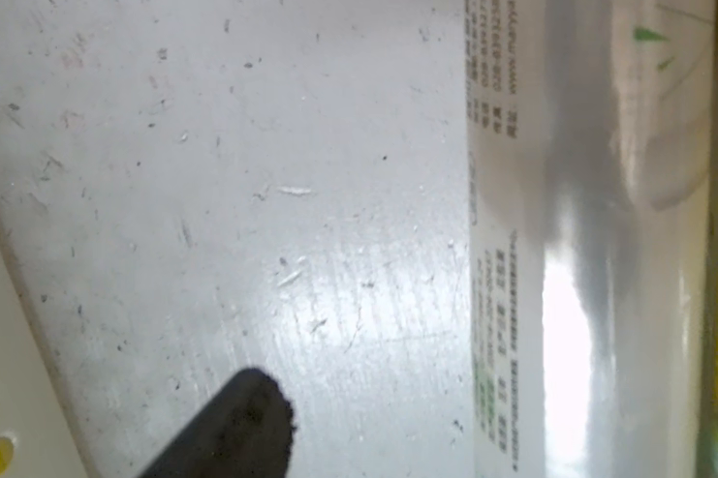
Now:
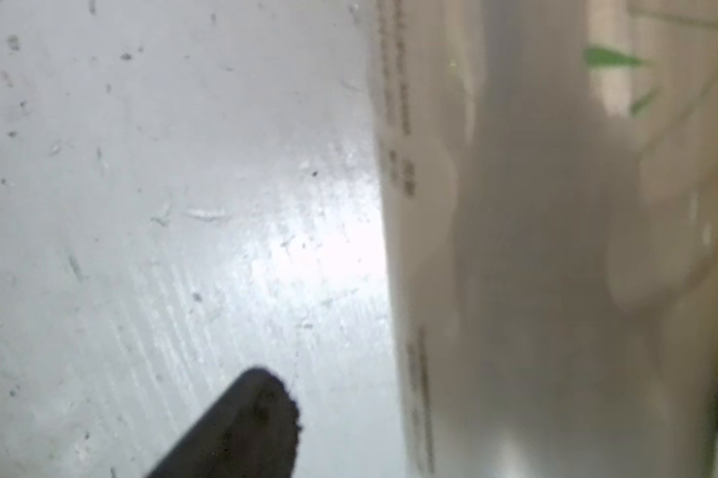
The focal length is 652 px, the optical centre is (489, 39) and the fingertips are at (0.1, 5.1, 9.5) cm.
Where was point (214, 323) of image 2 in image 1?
[295, 283]
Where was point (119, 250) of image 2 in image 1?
[224, 221]
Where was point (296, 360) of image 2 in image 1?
[360, 312]
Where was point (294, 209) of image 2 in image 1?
[366, 187]
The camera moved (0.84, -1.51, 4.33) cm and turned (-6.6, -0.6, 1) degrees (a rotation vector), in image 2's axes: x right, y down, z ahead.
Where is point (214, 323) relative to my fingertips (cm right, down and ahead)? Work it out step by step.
In image 1: (295, 283)
Lens distortion: small
Without the rotation = (295, 283) rotated by (6.6, 0.6, -1) degrees = (313, 203)
Shift in y = 203 - 323 = -120 px
Pixels from centre = 203 - 39 = 164 px
Depth = (focal length * move down - pixels from centre * move ahead) / shift = (652 * (-1.51) - 164 * 4.33) / (-120) = (-984.52 - 710.12) / (-120) = -1694.64 / (-120) = 14.1 cm
Right of the camera ≈ -6.0 cm
Down from the camera ≈ 5.8 cm
Offset = (right, down, depth) - fingertips = (-6.0, 5.8, 14.1) - (0.1, 5.1, 9.5) = (-6.1, 0.7, 4.6) cm
Between the fingers? no
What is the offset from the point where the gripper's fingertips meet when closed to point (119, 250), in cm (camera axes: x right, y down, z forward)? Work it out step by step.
In image 1: (224, 221)
Lens distortion: small
Without the rotation = (224, 221) rotated by (6.6, 0.6, -1) degrees = (241, 146)
Shift in x = 241 - 119 = 122 px
Pixels from centre = 241 - 489 = -248 px
Depth = (focal length * move right - pixels from centre * move ahead) / shift = (652 * 0.84 - (-248) * 4.33) / 122 = (547.68 - (-1073.84)) / 122 = 1621.52 / 122 = 13.3 cm
Right of the camera ≈ -7.6 cm
Down from the camera ≈ 4.0 cm
Offset = (right, down, depth) - fingertips = (-7.6, 4.0, 13.3) - (0.1, 5.1, 9.5) = (-7.7, -1.1, 3.8) cm
Between the fingers? no
